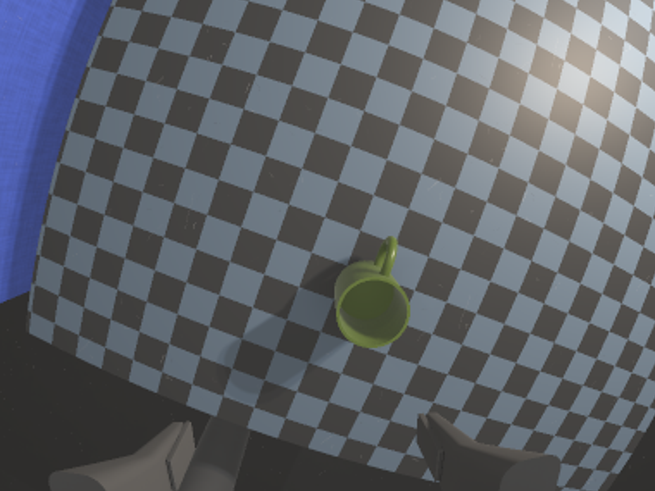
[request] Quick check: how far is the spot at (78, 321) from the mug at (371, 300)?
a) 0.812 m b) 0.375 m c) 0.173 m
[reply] b
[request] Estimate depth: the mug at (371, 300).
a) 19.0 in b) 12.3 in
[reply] a
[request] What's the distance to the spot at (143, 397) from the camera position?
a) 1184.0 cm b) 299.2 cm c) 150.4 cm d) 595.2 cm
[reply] c
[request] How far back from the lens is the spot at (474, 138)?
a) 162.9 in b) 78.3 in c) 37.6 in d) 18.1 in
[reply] d
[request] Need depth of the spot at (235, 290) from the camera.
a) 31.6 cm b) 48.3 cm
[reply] b
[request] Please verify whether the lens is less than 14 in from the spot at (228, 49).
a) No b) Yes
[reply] a
